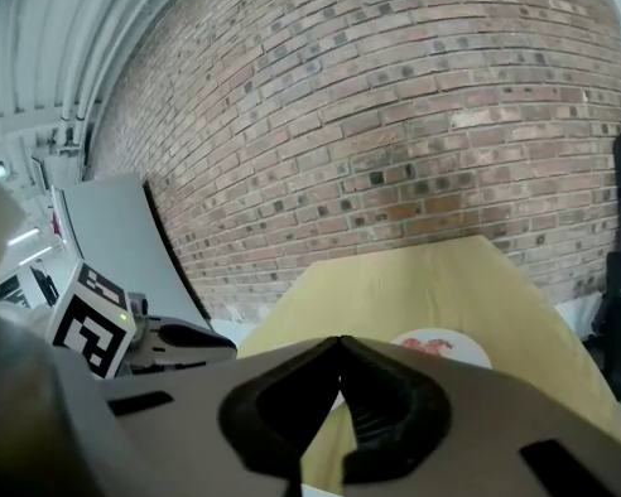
Where along the depth axis is the point at (265, 201), counting from the camera? I need it in cm. Answer: about 74.6 cm
does the camera sit more than 80 cm from the point at (237, 314)
Write 1 for yes and 0 for no. Answer: 1
In this picture, how far from the camera is the point at (272, 377)? I need it in cm. Answer: about 6.7 cm
Range to the point at (311, 231)? I need it in cm. Answer: about 71.6 cm
